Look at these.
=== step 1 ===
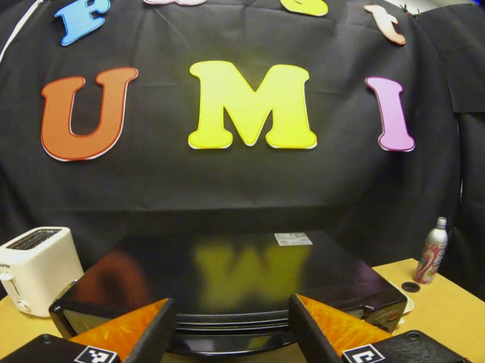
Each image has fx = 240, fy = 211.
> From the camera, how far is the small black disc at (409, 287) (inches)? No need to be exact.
around 15 in
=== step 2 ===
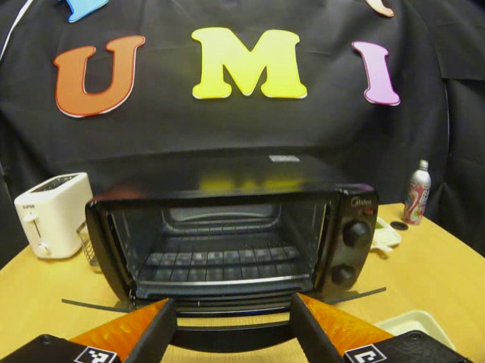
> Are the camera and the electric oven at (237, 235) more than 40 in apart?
no
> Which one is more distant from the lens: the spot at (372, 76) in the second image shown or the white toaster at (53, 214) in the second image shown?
the spot at (372, 76) in the second image shown
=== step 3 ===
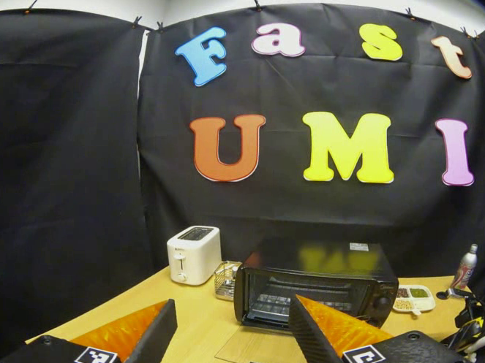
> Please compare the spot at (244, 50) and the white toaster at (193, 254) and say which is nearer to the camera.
the white toaster at (193, 254)
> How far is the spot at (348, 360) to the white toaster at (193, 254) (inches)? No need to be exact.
around 23 in
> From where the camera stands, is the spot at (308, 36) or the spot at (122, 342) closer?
the spot at (122, 342)
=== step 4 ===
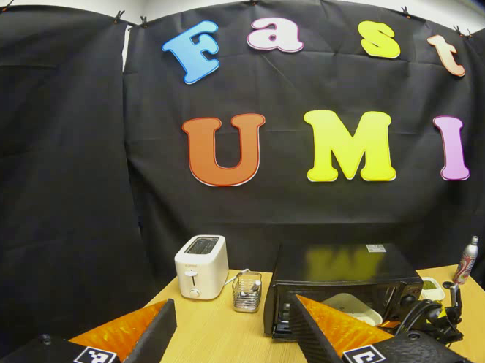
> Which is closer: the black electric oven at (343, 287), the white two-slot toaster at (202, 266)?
the black electric oven
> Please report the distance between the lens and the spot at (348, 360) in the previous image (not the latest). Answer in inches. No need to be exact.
around 2 in
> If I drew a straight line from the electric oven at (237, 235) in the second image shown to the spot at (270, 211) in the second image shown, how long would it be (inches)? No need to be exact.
around 4 in
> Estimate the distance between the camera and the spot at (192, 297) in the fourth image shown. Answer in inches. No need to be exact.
around 22 in
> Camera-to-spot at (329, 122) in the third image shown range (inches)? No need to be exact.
around 31 in
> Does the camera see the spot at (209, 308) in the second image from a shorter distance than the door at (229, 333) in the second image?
no
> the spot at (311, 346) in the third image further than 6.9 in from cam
no
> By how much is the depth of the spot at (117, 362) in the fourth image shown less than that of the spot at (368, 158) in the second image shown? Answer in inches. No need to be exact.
24 in
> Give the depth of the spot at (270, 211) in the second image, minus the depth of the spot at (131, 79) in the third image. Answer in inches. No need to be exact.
-15 in
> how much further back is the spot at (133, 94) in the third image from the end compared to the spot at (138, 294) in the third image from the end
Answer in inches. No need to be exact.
around 12 in
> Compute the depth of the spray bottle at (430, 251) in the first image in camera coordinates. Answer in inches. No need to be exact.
around 14 in
